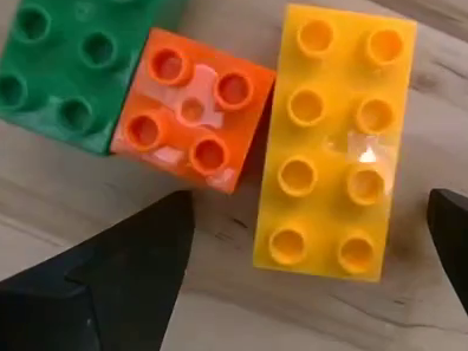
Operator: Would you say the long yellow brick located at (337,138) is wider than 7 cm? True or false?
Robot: false
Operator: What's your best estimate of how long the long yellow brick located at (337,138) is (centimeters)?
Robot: 6.0 cm
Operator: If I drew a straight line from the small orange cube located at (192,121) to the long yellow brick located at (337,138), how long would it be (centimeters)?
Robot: 3.3 cm
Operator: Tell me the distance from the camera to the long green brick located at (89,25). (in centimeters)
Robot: 8.8 cm
